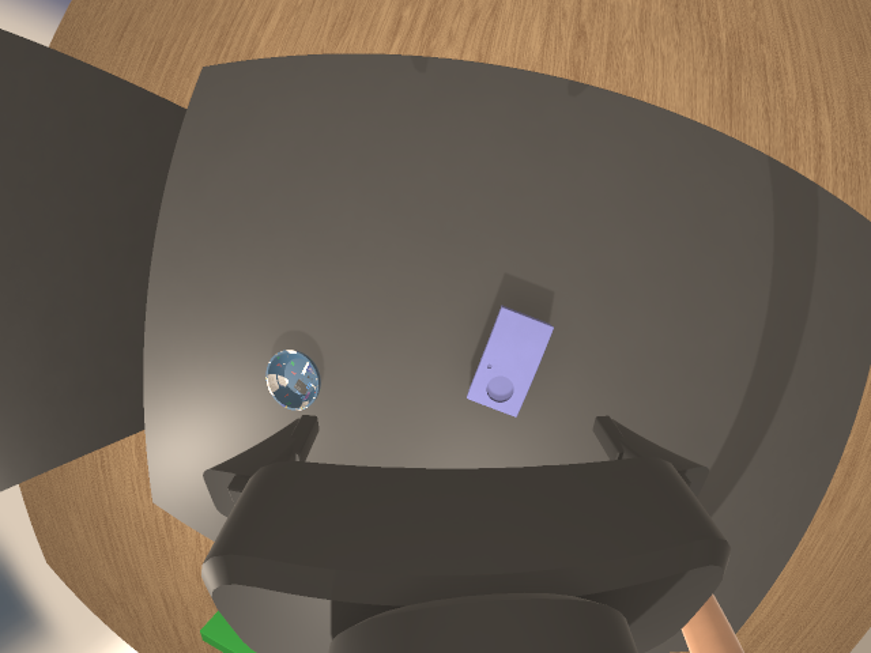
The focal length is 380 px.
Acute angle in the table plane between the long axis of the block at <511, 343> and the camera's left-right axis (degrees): 70
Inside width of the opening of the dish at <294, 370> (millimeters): 62
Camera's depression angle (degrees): 79
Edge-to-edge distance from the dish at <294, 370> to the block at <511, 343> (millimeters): 152
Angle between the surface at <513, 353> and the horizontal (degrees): 0
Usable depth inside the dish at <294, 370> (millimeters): 20
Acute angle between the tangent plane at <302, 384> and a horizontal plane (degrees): 0
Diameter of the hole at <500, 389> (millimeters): 25
